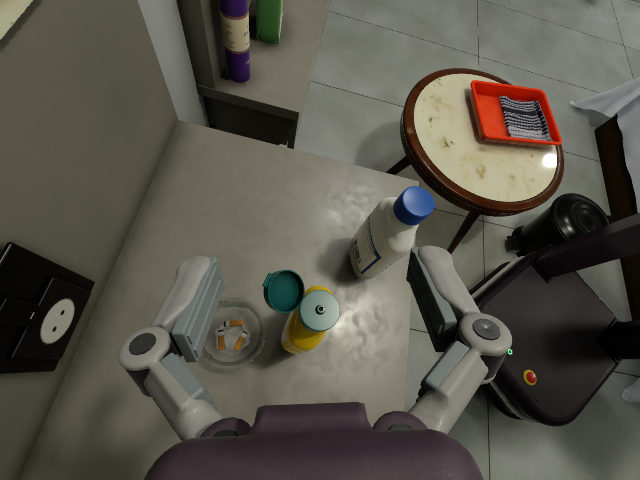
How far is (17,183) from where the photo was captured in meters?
0.284

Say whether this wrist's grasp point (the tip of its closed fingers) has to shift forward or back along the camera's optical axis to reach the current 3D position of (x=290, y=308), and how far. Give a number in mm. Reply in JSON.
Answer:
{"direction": "forward", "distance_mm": 191}

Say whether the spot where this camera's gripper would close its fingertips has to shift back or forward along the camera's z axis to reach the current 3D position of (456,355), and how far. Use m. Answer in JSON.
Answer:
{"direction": "back", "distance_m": 0.041}

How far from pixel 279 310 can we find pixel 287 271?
3.9cm

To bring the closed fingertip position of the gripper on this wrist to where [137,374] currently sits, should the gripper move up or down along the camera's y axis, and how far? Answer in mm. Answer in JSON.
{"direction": "down", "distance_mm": 25}

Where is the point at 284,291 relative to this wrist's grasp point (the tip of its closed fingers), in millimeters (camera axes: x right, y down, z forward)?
(-33, 41, 192)

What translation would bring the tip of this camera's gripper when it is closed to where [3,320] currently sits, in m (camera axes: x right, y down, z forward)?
(-0.285, 0.063, 0.167)

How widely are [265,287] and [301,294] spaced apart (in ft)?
0.135

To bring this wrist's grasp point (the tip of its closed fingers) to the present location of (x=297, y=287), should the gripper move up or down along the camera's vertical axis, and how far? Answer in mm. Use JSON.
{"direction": "down", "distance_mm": 38}

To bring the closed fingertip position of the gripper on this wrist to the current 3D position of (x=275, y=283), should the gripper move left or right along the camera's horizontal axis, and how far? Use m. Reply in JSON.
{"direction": "left", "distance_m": 0.041}

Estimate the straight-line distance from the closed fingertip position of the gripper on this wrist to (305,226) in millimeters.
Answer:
439

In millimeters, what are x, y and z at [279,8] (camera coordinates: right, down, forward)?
(-86, -494, 675)

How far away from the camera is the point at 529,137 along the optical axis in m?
1.155

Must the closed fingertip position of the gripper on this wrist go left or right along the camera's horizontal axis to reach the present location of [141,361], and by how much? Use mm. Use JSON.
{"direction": "left", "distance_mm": 44}

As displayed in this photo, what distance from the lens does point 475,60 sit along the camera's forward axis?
2.022 metres

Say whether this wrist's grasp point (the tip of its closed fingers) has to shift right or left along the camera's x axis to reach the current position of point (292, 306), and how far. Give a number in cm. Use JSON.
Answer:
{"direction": "left", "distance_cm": 2.5}

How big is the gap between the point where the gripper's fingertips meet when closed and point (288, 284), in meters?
0.200

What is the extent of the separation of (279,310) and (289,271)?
0.038m

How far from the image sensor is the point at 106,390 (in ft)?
1.387

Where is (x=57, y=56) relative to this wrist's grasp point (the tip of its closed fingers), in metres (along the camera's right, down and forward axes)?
(-0.243, -0.181, 0.175)
